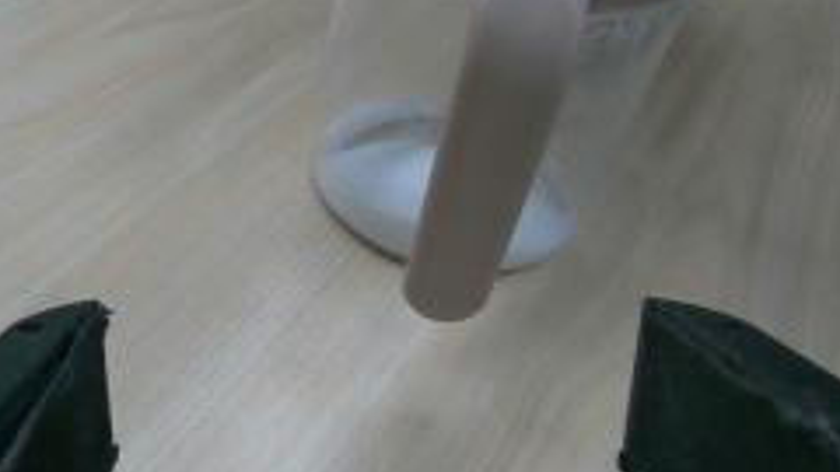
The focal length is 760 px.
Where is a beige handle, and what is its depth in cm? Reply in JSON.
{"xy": [530, 1], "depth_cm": 11.7}
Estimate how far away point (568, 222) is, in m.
0.198
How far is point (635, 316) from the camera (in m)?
0.196
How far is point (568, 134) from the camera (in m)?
0.171
